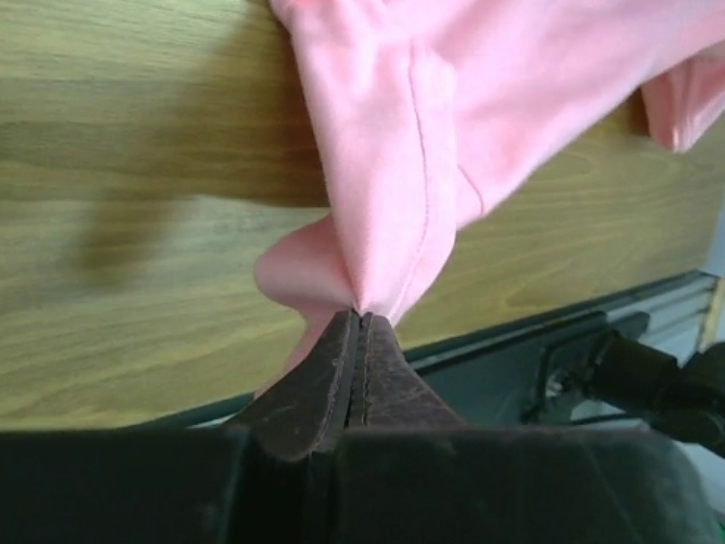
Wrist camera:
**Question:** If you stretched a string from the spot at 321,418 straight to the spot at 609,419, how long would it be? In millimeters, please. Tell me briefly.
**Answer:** They're about 498 millimetres apart.

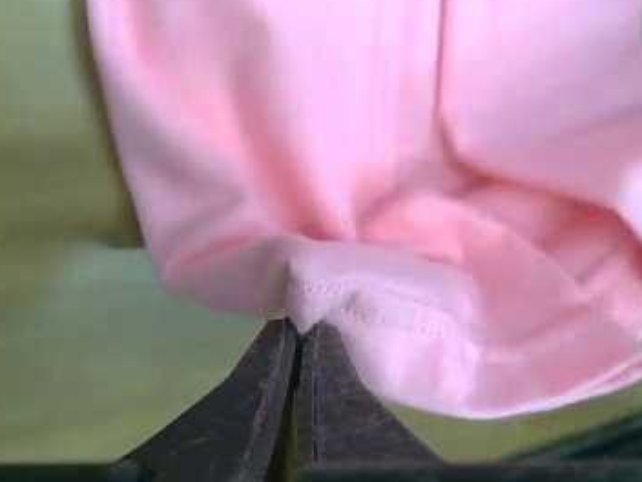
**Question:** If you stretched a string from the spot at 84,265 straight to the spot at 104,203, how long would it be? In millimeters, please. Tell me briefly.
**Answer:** They're about 17 millimetres apart.

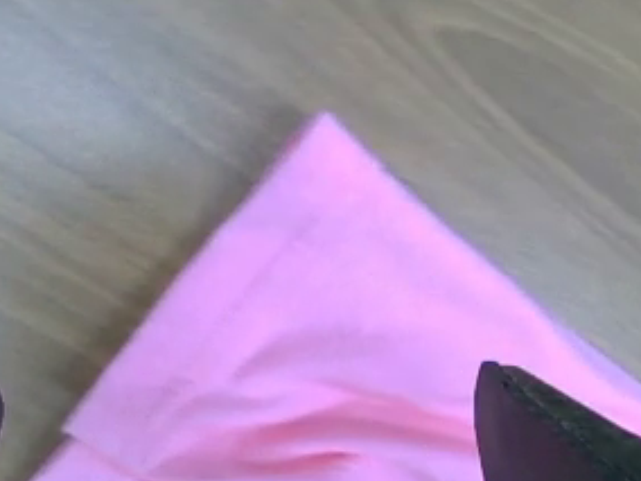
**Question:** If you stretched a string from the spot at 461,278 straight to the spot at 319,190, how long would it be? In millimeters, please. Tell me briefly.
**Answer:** They're about 50 millimetres apart.

